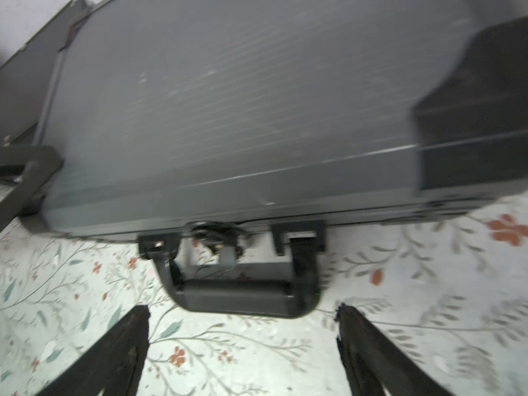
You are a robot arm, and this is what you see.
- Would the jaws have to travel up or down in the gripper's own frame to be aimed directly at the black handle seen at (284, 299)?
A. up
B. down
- B. down
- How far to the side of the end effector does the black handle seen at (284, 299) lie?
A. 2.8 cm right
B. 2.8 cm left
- A. 2.8 cm right
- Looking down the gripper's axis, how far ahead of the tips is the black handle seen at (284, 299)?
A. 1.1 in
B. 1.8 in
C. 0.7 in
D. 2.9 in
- B. 1.8 in
